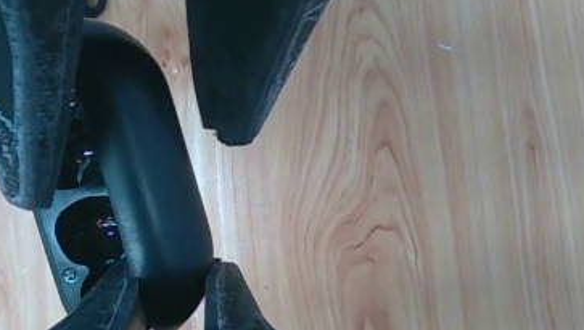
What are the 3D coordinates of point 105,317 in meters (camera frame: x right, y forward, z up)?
(-0.030, 0.105, -0.024)

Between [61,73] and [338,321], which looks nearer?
[61,73]

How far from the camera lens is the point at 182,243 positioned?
128mm

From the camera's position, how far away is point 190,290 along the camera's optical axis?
0.421 ft

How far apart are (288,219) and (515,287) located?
10.9cm

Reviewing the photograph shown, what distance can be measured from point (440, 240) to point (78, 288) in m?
0.229

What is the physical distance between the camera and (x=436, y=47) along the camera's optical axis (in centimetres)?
35.7

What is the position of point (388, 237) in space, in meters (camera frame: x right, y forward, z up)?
(0.045, 0.339, -0.035)

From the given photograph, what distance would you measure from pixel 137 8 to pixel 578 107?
22.5 cm

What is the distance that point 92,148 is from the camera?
0.139m

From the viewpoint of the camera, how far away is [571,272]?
335mm

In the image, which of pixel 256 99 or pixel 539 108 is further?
pixel 539 108

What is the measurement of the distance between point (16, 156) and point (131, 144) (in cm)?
2.3

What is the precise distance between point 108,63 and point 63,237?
3.9 cm

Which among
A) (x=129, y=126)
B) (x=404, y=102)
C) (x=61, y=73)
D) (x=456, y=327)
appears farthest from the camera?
(x=404, y=102)

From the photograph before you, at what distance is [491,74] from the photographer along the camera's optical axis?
1.162 ft

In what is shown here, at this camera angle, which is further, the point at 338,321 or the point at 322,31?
the point at 322,31

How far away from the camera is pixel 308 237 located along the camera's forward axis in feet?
1.117

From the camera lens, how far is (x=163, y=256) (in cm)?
12.5

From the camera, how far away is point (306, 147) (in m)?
0.349

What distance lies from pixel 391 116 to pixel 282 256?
3.44 inches

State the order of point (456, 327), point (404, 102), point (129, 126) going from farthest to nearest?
point (404, 102) → point (456, 327) → point (129, 126)

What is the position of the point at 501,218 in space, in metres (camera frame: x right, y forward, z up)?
(0.096, 0.340, -0.025)
